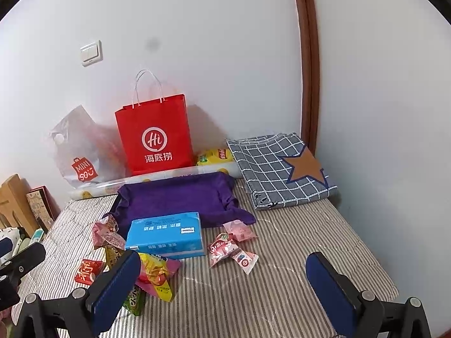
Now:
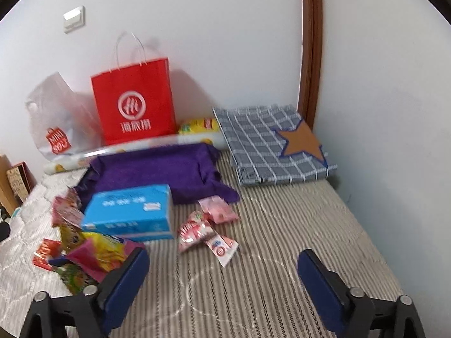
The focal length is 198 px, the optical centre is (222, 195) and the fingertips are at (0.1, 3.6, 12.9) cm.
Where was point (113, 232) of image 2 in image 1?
[155, 251]
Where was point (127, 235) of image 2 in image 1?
[166, 254]
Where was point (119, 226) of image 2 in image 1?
[160, 246]
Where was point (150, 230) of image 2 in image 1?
[186, 249]
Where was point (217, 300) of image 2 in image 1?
[244, 300]
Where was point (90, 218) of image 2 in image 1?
[132, 241]
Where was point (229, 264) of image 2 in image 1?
[251, 272]
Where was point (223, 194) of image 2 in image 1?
[242, 217]
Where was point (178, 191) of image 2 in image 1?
[203, 216]
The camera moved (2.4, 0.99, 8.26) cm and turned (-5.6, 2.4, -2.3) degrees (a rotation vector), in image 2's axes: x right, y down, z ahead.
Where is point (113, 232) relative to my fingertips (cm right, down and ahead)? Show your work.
Same point in image 1: (155, 251)
Lens distortion: too large to triangulate
Depth ~ 28.0 cm
Right of the camera ~ -17.5 cm
Down from the camera ~ 5.9 cm
From the fingertips = (right, down, depth) - fingertips = (-17.5, 5.9, 28.0) - (0.1, 3.6, 12.9) = (-17.6, 2.3, 15.1) cm
Between the fingers? no
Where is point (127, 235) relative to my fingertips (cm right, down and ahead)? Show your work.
Same point in image 1: (166, 254)
Lens distortion: too large to triangulate
Depth ~ 29.1 cm
Right of the camera ~ -15.4 cm
Down from the camera ~ 6.5 cm
From the fingertips = (right, down, depth) - fingertips = (-15.4, 6.5, 29.1) - (0.1, 3.6, 12.9) = (-15.5, 2.9, 16.2) cm
Between the fingers? no
